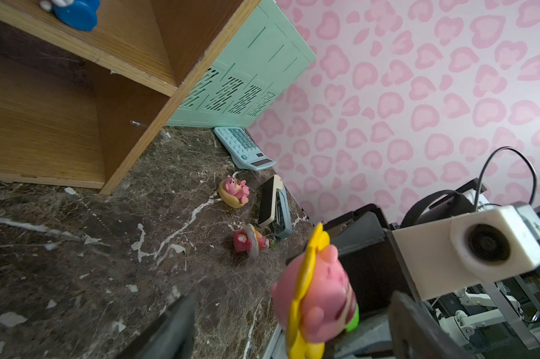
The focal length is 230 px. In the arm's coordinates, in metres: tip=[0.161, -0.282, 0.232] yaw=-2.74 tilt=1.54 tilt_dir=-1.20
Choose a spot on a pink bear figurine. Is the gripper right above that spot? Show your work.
Pink bear figurine: pixel (329, 303)
Where the gripper would land: (294, 305)
Gap right in the picture: about 0.007 m
Gap up in the picture: about -0.001 m
Picture right, in the arm's axes = (cos(yaw), sin(yaw)) = (cos(-2.74), sin(-2.74)) = (-0.920, -0.391)
Picture up, in the arm's axes = (-sin(yaw), cos(yaw)) = (0.391, -0.920)
Move = gap right * picture right + gap up * picture up = 0.007 * (-0.920, -0.391) + (-0.001) * (0.391, -0.920) = (-0.007, -0.002) m
Target = tip + move = (0.161, -0.282) + (-0.007, -0.002) = (0.154, -0.284) m
Length of the move = sqrt((-0.007)^2 + (-0.002)^2) = 0.007 m
Lined up (within 0.02 m)? 0.007 < 0.02, so yes
